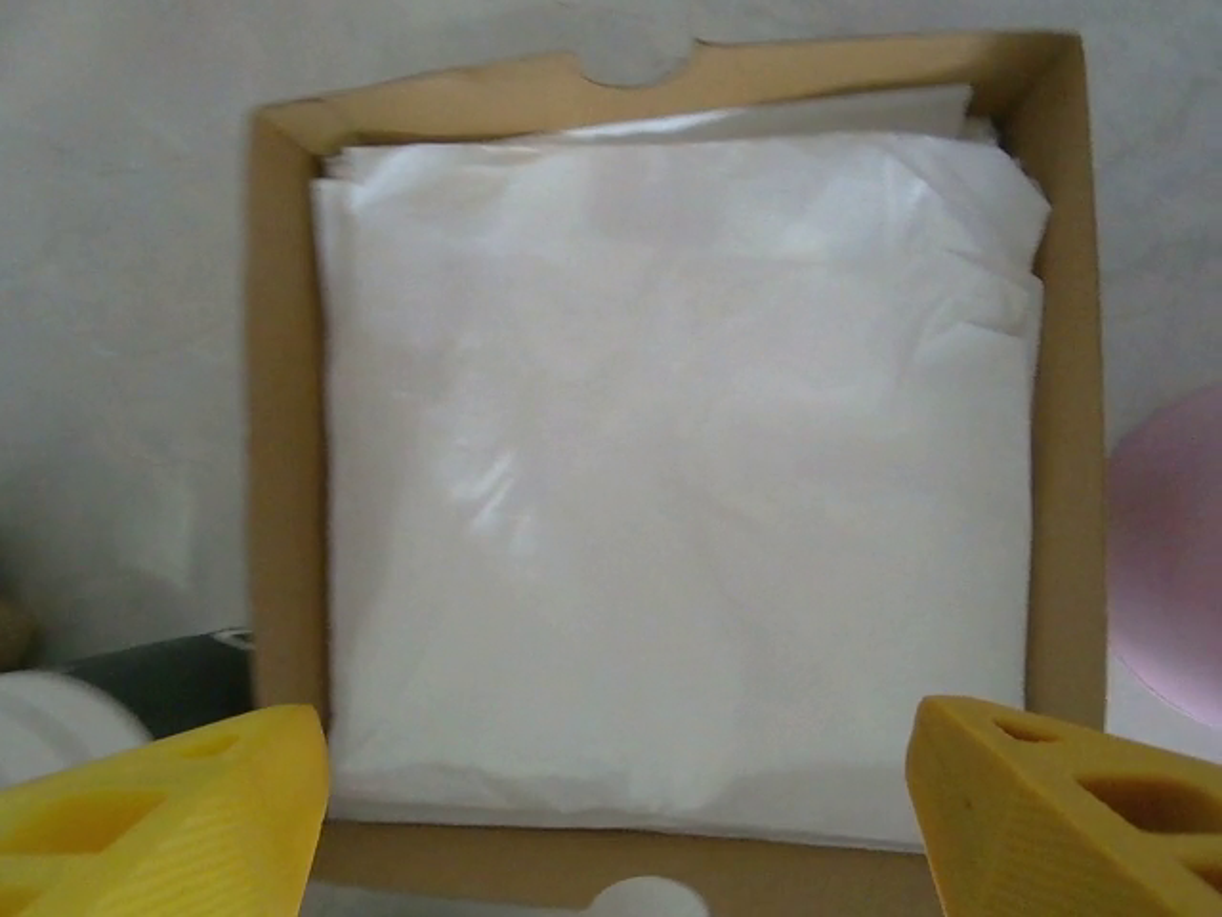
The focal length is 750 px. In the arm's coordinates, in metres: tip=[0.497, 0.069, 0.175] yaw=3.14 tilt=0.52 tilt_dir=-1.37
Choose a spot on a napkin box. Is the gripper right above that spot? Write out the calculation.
Napkin box: pixel (287, 383)
Where the gripper would land: (662, 604)
Error right in the image ≈ -0.106 m
Error up in the image ≈ 0.066 m
Image right, in the arm's axes = (cos(yaw), sin(yaw)) = (cos(3.14), sin(3.14)) = (-1.000, 0.002)
Image up, in the arm's axes = (-sin(yaw), cos(yaw)) = (-0.002, -1.000)
Move = error right × image right + error up × image up = -0.106 × (-1.000, 0.002) + 0.066 × (-0.002, -1.000) = (0.106, -0.066) m
Target = tip + move = (0.497, 0.069) + (0.106, -0.066) = (0.603, 0.003) m
Length of the move = √(0.106² + (-0.066)²) = 0.125 m
Lined up (within 0.02 m)? 0.125 ≥ 0.02, so no
